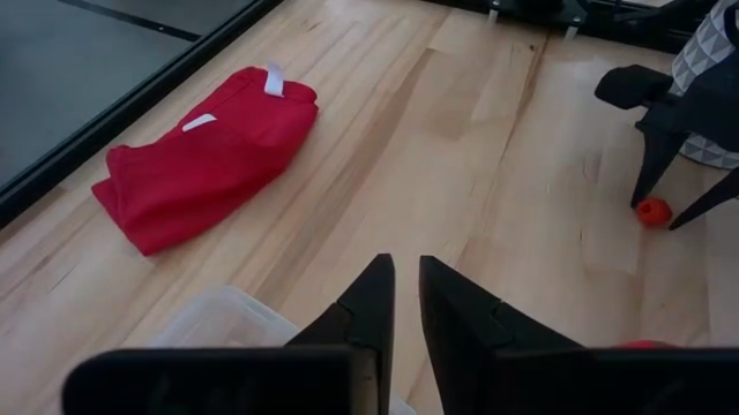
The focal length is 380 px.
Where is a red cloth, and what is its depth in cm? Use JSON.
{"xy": [183, 179], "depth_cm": 32.1}
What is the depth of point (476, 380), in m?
0.065
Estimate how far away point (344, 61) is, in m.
0.485
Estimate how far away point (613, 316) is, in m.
0.285
